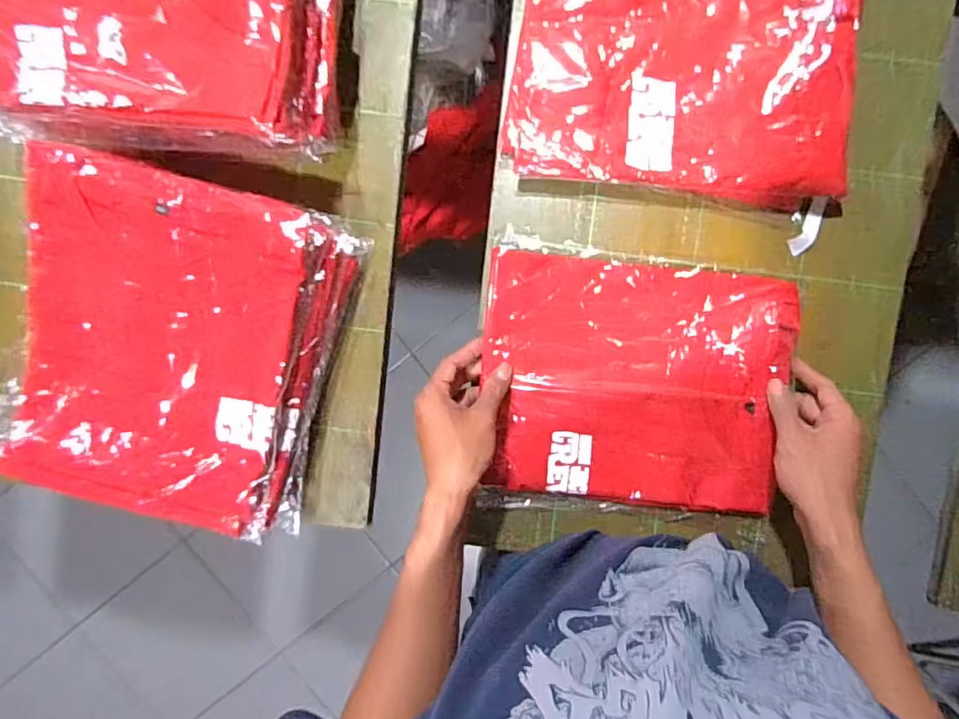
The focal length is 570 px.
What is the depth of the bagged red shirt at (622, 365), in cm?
53.7
